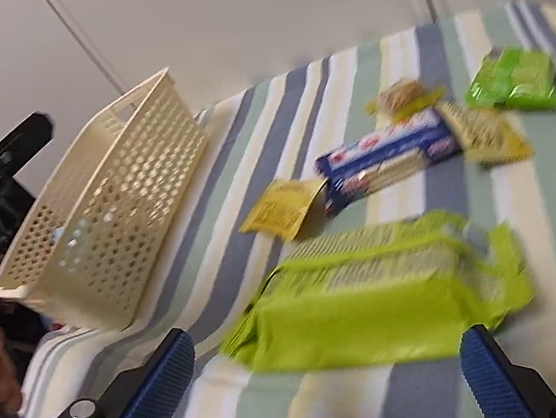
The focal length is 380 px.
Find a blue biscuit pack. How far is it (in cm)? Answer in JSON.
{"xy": [421, 141], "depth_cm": 25.4}
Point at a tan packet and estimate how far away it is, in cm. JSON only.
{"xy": [279, 212], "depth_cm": 27.7}
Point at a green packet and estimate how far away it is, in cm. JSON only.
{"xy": [512, 78], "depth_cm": 24.5}
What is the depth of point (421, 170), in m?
0.265
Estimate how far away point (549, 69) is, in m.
0.234
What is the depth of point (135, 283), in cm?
30.9
